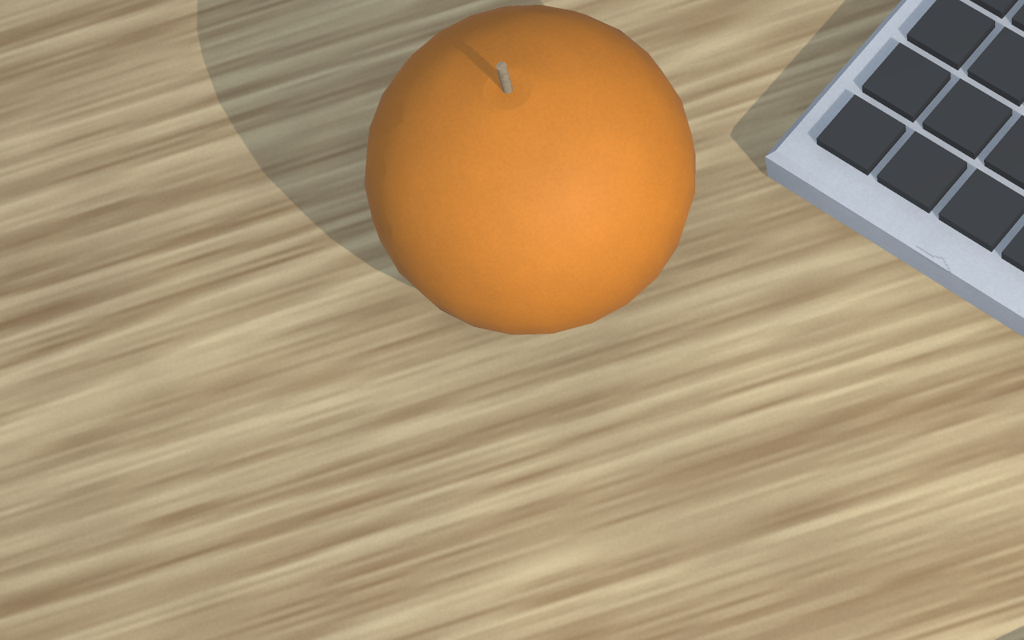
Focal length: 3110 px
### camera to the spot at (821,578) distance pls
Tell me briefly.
Roughly 74.8 cm from the viewpoint.

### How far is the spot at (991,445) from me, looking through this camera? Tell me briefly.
Around 75.8 cm.

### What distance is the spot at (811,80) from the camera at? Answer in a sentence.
It's about 81.4 cm away.

